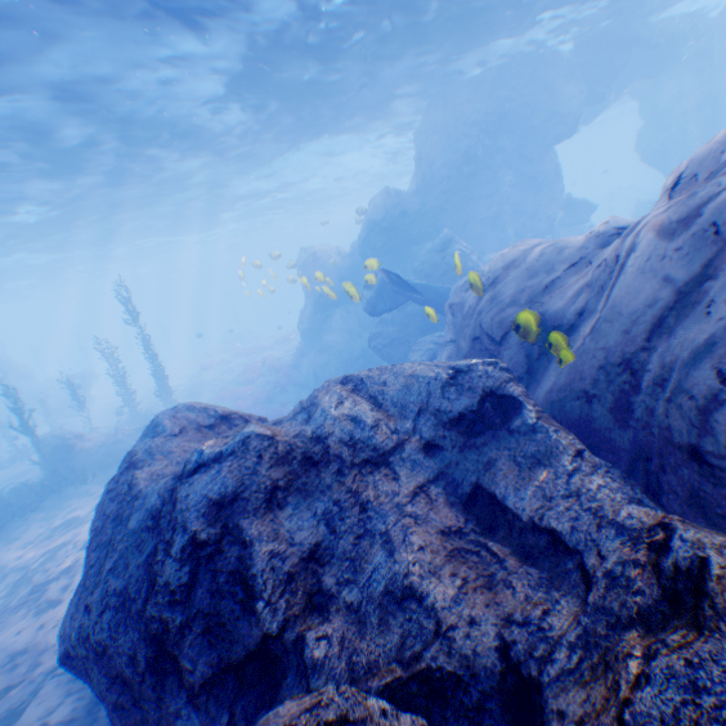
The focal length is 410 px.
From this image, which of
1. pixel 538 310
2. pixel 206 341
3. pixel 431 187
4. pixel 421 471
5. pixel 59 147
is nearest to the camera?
pixel 421 471

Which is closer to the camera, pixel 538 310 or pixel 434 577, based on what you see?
pixel 434 577

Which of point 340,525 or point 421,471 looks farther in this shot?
point 421,471

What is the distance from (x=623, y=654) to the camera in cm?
196

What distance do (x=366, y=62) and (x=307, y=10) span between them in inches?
201

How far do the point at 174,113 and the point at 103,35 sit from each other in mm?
5666

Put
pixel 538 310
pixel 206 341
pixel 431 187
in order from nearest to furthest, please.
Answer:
pixel 538 310 < pixel 431 187 < pixel 206 341

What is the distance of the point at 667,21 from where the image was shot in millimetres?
21223

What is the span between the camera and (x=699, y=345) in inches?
122

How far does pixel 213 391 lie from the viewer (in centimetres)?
2850

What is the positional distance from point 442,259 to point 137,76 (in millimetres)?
13154

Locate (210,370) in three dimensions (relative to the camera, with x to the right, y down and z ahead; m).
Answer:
(-12.52, 0.51, 34.05)

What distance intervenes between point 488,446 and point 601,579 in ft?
5.78

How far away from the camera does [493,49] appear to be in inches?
758

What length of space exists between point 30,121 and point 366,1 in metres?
12.2

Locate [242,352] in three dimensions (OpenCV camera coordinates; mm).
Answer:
(-10477, -1026, 36032)

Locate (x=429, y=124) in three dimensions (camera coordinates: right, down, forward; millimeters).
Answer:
(3724, -13430, 22551)

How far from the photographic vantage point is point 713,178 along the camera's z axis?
3725 millimetres

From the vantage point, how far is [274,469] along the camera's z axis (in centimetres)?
359

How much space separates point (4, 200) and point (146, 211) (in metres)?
10.2

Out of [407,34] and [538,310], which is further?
[407,34]

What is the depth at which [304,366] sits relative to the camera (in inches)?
1022

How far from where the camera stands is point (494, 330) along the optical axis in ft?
21.7
